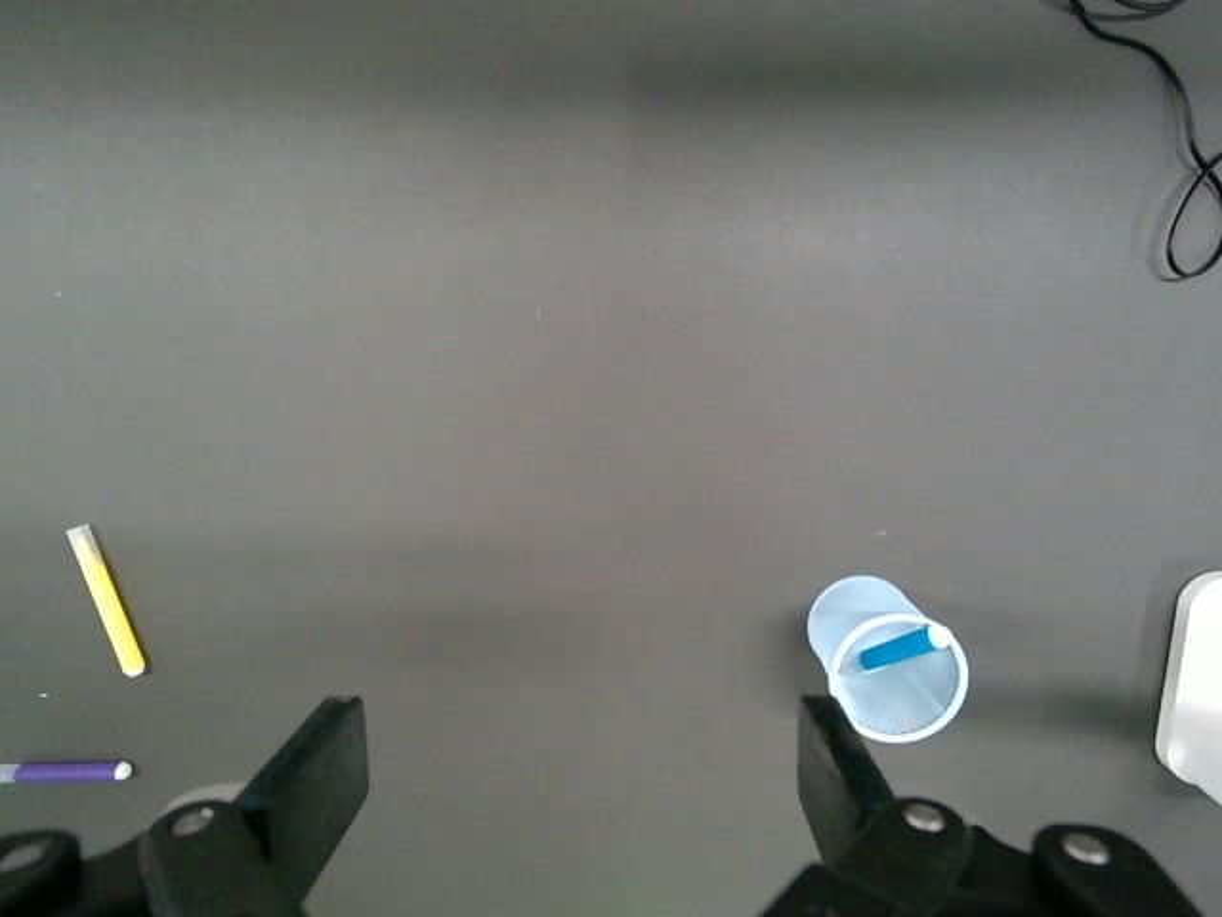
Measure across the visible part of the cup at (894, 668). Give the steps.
True size ≈ 12.4 cm
Edges: (834, 586), (939, 729)
Size in the image = sqrt((939 - 834)^2 + (729 - 586)^2) = 177 px
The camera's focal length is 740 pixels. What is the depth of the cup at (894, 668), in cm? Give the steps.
Distance from the camera = focal length * true size / size in the image = 740 * 12.4 / 177 = 51.8 cm
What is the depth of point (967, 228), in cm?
52.7
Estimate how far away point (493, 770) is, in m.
0.620
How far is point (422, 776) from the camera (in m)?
0.625
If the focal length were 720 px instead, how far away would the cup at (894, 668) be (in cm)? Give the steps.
Distance from the camera = focal length * true size / size in the image = 720 * 12.4 / 177 = 50.4 cm
